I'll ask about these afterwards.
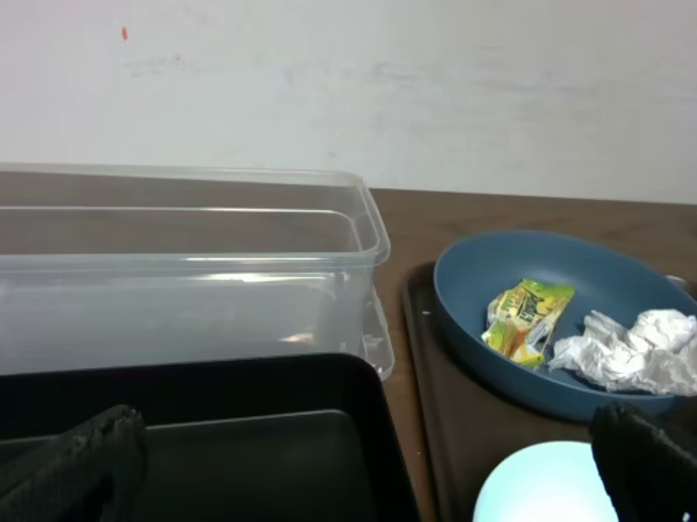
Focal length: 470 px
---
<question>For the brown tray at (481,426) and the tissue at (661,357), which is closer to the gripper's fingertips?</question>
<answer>The brown tray</answer>
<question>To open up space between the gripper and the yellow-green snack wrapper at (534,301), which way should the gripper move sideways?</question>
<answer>Left</answer>
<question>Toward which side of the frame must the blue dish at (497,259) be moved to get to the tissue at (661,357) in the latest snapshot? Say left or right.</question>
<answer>Right</answer>
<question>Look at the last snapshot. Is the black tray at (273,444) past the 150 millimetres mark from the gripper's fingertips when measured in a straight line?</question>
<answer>Yep</answer>
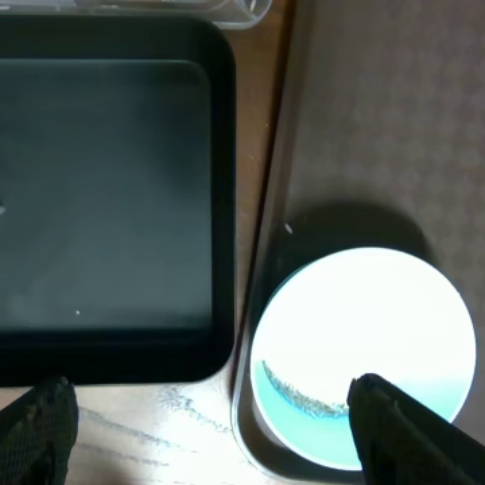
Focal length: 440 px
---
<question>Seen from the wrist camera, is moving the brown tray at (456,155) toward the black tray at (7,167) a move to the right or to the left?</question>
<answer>Left</answer>
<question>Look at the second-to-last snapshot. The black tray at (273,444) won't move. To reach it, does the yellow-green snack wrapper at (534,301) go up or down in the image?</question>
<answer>Down</answer>
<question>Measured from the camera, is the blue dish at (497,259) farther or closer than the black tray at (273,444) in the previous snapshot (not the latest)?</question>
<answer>Farther</answer>
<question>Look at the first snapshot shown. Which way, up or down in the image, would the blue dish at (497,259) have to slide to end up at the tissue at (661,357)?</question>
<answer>Down</answer>
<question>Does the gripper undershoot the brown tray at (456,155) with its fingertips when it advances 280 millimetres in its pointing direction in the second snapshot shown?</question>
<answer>Nope</answer>
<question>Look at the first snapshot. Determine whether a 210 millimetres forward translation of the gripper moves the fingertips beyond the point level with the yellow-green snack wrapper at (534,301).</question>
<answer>Nope</answer>
